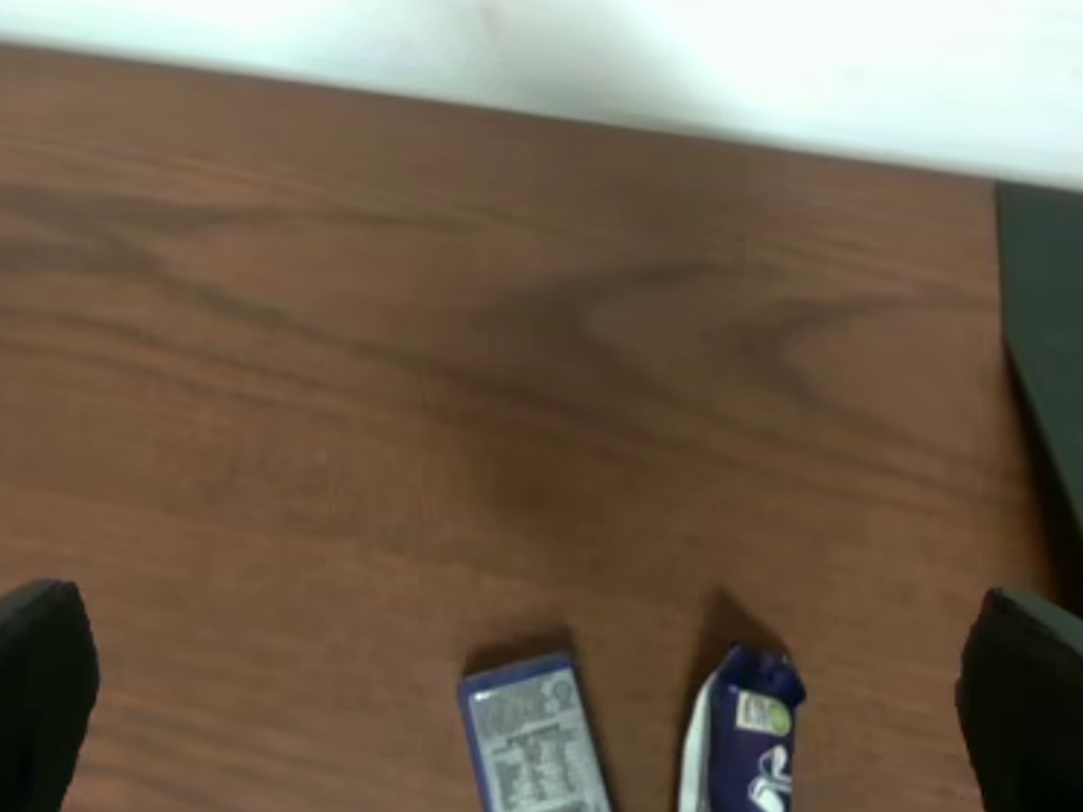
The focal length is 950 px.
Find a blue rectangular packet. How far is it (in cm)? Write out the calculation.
Position in the image: (740, 726)
Edges: (688, 730), (792, 743)
Size in the image = sqrt((792 - 688)^2 + (743 - 730)^2) = 105 px
True size ≈ 3.3 cm
Depth = focal length * true size / size in the image = 950 * 3.3 / 105 = 29.9 cm
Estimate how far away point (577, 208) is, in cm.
41.8
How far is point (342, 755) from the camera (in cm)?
31.5
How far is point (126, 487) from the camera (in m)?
0.358
